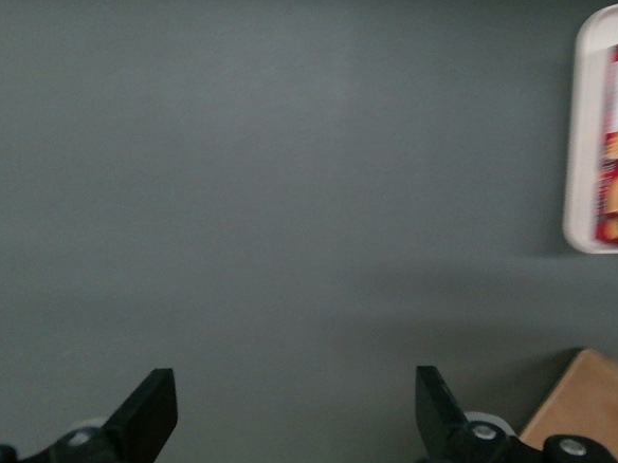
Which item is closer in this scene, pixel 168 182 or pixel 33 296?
pixel 168 182

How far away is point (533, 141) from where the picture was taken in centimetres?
46.1

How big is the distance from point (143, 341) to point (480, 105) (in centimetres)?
53.3

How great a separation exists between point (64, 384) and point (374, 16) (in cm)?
65.3

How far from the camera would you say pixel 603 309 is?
47.7 cm

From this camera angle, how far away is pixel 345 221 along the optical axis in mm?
507

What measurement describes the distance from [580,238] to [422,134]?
0.720ft

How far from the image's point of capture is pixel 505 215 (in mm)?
478

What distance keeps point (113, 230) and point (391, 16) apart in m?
0.438

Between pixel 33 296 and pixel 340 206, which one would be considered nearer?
pixel 340 206

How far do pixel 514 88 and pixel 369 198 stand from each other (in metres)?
0.203

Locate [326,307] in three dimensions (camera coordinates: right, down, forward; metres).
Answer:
(0.023, 0.098, 0.528)

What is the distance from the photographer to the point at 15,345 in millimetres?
606

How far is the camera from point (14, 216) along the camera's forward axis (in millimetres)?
572

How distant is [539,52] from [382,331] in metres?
0.372

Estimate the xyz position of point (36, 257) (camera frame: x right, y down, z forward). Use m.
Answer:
(-0.377, 0.036, 0.578)

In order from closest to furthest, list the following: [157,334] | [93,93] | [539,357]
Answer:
[539,357] → [93,93] → [157,334]

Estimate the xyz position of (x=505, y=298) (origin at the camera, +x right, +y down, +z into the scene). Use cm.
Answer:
(24.1, 8.3, 49.2)

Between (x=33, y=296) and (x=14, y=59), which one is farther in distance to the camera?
(x=33, y=296)

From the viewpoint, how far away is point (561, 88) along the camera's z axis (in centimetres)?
44.8

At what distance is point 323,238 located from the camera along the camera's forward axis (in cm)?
51.4

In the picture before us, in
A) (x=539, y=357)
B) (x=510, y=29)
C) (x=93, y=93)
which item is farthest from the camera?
(x=93, y=93)

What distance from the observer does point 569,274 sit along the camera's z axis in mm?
477
